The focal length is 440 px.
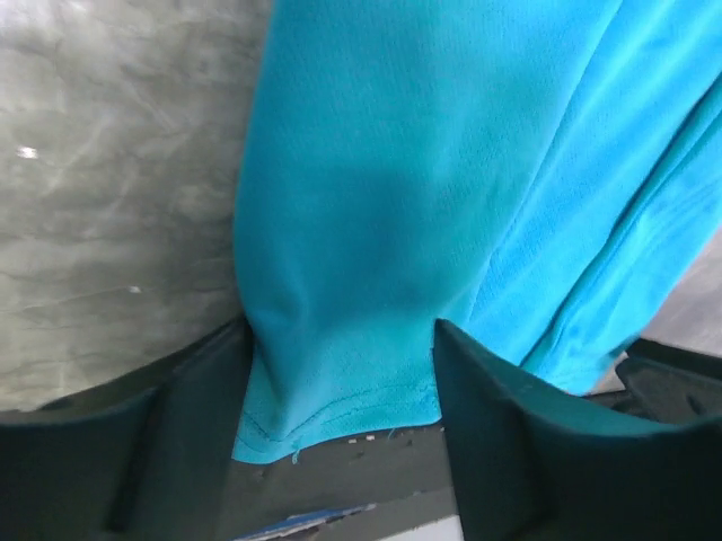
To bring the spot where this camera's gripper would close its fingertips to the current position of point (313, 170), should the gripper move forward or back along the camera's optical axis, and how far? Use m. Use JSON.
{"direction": "back", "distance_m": 0.026}

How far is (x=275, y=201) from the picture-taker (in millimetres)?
124

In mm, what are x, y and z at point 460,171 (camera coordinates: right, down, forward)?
(33, -33, 145)

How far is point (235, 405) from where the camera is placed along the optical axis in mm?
127

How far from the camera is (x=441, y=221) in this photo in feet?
0.498

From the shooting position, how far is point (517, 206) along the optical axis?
16.2 centimetres

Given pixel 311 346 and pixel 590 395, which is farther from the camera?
pixel 590 395

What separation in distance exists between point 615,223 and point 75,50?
0.218m

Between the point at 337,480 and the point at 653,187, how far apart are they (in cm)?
21.5

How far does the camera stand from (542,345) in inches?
9.09

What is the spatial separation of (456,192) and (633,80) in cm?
8.3

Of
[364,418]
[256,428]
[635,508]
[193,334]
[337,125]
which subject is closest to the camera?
[635,508]

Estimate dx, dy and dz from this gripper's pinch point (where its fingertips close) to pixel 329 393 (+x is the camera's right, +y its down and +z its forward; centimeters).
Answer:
(-0.6, 3.0, 2.5)

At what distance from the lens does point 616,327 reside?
0.800ft

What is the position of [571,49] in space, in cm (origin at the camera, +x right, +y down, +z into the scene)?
(6.6, -7.0, 13.5)

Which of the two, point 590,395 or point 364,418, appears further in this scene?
point 590,395

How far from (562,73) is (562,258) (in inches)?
3.67

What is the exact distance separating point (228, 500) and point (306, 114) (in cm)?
18.0

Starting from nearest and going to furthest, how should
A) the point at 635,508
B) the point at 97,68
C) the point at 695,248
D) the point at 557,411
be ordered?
1. the point at 635,508
2. the point at 557,411
3. the point at 97,68
4. the point at 695,248

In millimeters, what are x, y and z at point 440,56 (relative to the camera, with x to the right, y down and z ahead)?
(22, -60, 121)

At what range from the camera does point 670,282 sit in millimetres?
239

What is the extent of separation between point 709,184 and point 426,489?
0.785ft

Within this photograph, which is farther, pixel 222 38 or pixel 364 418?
pixel 364 418

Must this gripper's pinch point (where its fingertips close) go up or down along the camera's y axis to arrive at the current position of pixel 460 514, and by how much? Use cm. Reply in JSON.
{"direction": "down", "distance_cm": 4.1}

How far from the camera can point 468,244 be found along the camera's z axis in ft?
0.529

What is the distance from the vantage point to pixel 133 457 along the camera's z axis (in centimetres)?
7.2

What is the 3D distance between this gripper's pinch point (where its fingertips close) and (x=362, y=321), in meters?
0.014
